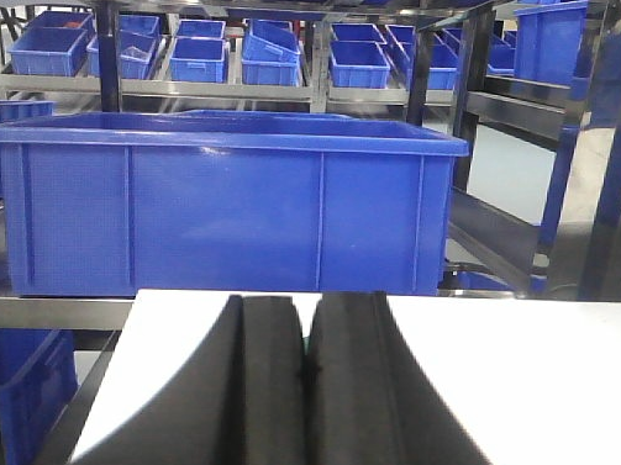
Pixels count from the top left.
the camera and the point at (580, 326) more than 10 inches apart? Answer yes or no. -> yes
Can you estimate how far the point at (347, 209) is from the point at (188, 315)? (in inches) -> 7.6
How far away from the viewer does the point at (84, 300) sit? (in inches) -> 24.5
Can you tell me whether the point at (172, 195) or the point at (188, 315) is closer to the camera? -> point at (188, 315)
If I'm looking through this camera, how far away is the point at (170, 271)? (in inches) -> 24.3
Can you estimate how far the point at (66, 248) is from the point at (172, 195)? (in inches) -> 4.7
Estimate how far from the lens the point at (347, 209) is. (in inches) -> 24.1
